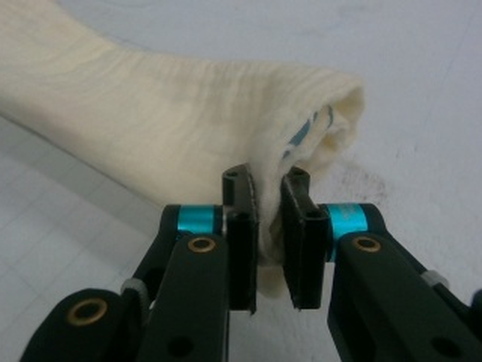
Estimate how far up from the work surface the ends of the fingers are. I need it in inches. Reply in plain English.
To bring its tips level with the work surface, the hand must descend 1.1 inches.
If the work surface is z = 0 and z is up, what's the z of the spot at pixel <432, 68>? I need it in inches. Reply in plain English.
The spot at pixel <432, 68> is 0.0 inches above the work surface.
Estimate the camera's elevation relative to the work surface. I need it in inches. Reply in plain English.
The lens's height over the work surface is 4.8 inches.
